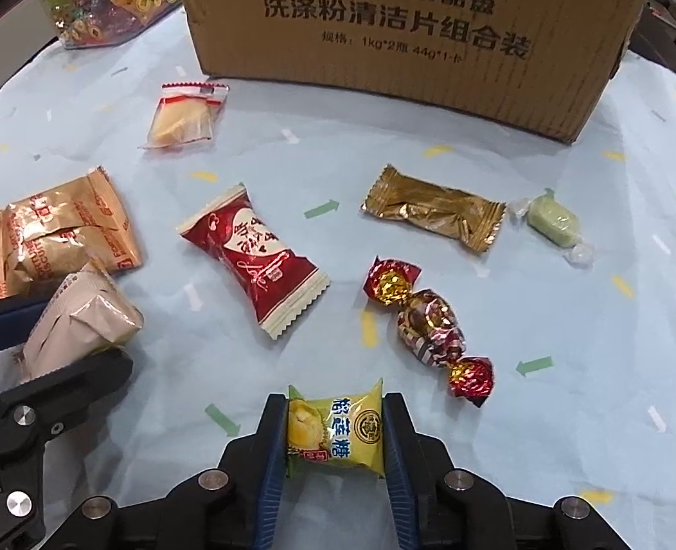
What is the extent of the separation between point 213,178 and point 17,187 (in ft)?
0.501

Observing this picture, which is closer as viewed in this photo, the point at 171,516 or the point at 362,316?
the point at 171,516

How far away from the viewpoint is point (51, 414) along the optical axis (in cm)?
9.0

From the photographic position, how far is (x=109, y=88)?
23.6 centimetres

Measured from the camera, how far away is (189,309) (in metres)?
0.152

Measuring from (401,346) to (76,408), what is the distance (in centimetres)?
11.5

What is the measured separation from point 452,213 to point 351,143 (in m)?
0.066

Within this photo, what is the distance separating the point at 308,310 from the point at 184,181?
0.096 meters

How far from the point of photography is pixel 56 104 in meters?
0.236

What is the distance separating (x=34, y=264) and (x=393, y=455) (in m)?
0.153

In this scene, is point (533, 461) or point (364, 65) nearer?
point (533, 461)

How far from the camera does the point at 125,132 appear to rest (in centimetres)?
20.7

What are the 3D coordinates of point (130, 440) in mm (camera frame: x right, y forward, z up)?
(-80, 127, -62)

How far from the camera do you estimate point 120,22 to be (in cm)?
26.1

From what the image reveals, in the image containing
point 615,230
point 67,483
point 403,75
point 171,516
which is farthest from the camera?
point 403,75

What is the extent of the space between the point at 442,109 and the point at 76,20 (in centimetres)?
33.5

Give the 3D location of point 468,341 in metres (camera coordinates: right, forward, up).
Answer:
(0.050, 0.144, -0.025)

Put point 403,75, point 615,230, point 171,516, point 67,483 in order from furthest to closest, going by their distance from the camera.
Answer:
point 403,75 > point 615,230 > point 67,483 > point 171,516

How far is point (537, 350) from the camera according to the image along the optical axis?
0.141m

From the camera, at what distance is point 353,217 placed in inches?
6.74

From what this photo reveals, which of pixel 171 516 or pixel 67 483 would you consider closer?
pixel 171 516

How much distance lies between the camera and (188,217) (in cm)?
17.4

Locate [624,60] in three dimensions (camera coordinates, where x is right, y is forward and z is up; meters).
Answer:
(0.268, 0.258, 0.206)
